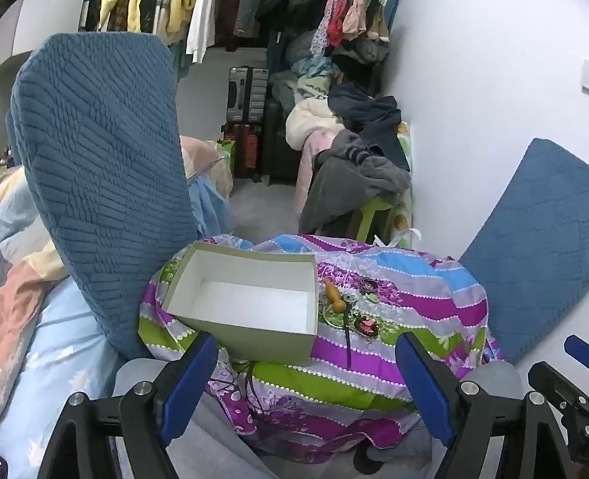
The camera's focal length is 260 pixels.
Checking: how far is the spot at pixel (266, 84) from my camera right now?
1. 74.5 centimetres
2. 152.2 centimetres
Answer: 2
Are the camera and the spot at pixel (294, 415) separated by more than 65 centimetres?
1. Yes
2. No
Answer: 2
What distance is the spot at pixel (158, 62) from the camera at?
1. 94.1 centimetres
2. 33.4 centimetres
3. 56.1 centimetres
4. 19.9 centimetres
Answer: 2
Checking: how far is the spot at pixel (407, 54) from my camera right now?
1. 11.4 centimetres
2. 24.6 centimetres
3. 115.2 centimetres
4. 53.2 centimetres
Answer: 3
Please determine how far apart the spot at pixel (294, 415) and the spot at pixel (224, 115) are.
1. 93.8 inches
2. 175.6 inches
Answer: 1
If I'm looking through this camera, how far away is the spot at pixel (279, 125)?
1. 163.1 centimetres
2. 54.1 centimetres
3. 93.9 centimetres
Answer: 1
